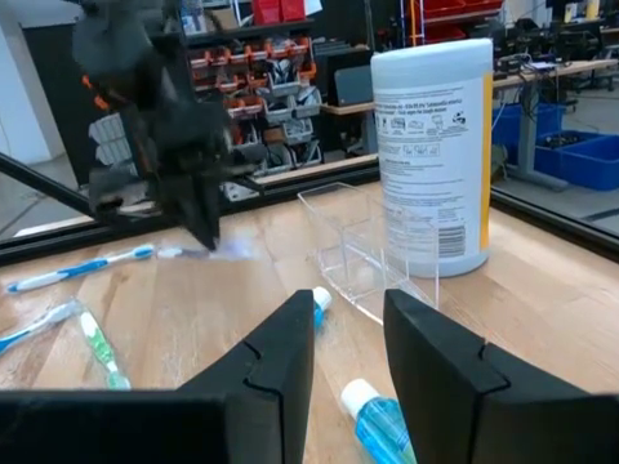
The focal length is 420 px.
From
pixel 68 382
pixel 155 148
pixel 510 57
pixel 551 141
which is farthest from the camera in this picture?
pixel 551 141

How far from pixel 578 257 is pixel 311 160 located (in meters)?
2.006

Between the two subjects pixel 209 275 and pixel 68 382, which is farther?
pixel 209 275

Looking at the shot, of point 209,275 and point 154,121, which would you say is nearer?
point 154,121

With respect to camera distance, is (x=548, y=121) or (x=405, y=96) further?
(x=548, y=121)

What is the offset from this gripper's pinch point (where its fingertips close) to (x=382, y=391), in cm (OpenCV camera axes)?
(4.1, 9.3, 18.2)

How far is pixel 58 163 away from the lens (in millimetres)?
4685

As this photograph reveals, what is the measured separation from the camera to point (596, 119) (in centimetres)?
416.0

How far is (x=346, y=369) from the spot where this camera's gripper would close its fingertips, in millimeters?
225

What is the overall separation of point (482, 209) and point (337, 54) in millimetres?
2054

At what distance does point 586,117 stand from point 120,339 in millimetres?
5069

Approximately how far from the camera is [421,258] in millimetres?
414

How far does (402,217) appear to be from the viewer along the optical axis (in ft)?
1.337

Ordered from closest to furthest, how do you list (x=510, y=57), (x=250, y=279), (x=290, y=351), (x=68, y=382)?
(x=290, y=351) < (x=68, y=382) < (x=250, y=279) < (x=510, y=57)

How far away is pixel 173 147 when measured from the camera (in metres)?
0.391

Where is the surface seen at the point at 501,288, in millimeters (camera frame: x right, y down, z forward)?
(177, 52, 384)

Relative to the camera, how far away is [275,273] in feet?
1.568

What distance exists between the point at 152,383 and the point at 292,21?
2.163 metres

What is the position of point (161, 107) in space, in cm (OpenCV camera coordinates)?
(-14.2, -11.9, 39.8)

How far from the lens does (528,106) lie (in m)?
2.803

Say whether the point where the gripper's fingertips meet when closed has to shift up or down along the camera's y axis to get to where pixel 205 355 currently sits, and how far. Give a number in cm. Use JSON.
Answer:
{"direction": "down", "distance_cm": 8.7}

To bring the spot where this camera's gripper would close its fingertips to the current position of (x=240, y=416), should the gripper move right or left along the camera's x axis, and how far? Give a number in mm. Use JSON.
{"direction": "left", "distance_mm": 16}

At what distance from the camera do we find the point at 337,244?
52.6 centimetres

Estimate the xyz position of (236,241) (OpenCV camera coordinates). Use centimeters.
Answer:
(-10.1, 1.4, 57.9)

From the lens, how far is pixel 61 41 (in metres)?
3.520

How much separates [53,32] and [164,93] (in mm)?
4025

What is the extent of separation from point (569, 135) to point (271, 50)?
95.54 inches
